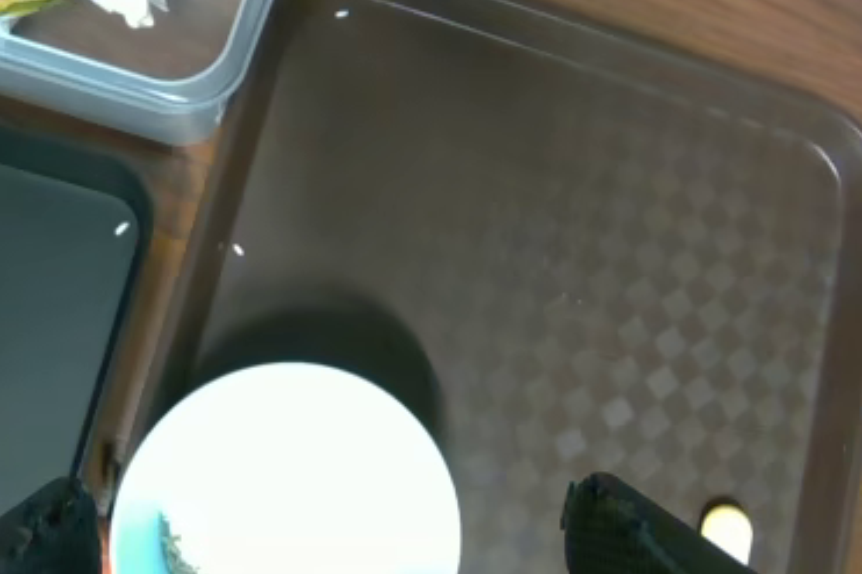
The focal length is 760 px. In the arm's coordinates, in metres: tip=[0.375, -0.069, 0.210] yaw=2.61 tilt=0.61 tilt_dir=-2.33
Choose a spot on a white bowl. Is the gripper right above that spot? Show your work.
White bowl: pixel (291, 426)
Where the gripper would land: (245, 407)
Offset right in the image ~ 0.019 m
Offset up in the image ~ -0.009 m
Image right, in the arm's axes = (cos(yaw), sin(yaw)) = (cos(2.61), sin(2.61)) = (-0.862, 0.507)
Image up, in the arm's axes = (-sin(yaw), cos(yaw)) = (-0.507, -0.862)
Move = offset right * image right + offset up * image up = 0.019 * (-0.862, 0.507) + (-0.009) * (-0.507, -0.862) = (-0.012, 0.017) m
New position = tip + move = (0.375, -0.069) + (-0.012, 0.017) = (0.363, -0.052) m
Length of the move = sqrt((-0.012)**2 + 0.017**2) = 0.021 m
Lined up (within 0.02 m)? 0.021 >= 0.02, so no
